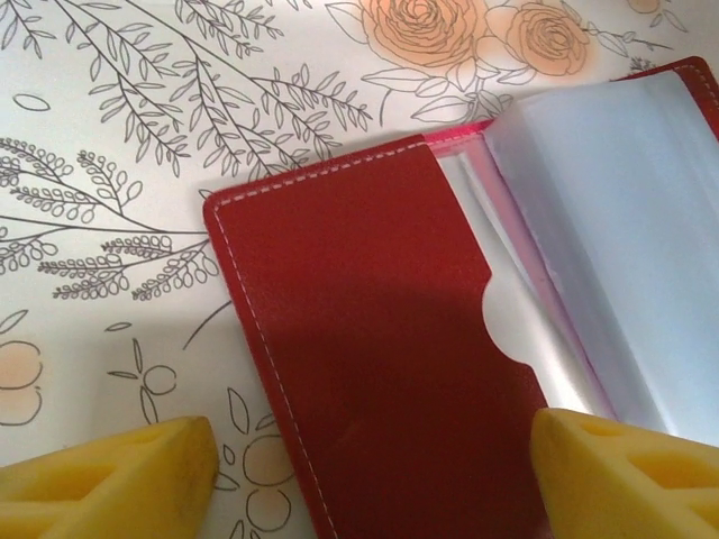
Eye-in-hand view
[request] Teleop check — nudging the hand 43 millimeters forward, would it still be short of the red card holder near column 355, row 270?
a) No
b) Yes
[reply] a
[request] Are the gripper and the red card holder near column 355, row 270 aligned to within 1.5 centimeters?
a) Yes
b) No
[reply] b
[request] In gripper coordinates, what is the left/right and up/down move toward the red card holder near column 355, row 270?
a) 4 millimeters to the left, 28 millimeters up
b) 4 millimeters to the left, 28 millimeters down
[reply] a
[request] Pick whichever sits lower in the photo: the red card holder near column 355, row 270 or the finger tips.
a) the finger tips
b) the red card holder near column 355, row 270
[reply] a
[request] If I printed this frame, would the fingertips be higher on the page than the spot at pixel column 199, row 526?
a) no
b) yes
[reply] b
